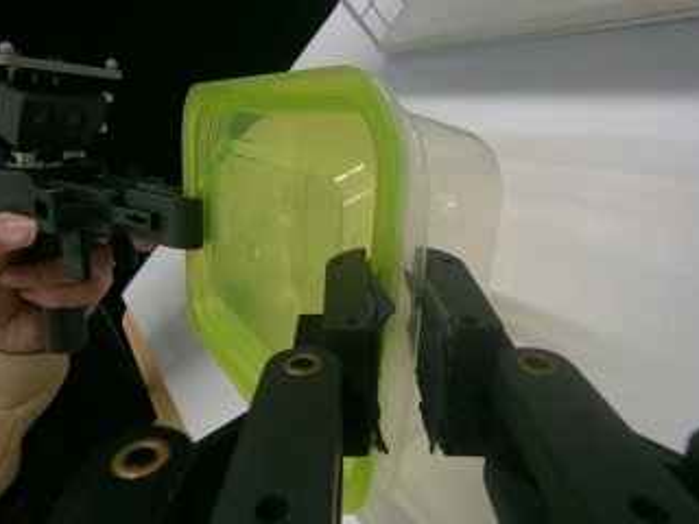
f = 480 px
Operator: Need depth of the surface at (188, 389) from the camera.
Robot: 31.1 centimetres.
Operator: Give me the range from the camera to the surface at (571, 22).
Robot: 23.6 centimetres.
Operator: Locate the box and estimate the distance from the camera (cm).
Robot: (326, 219), 17.4 centimetres
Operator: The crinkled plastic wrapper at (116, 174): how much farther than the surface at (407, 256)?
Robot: There isn't a crinkled plastic wrapper in this view.
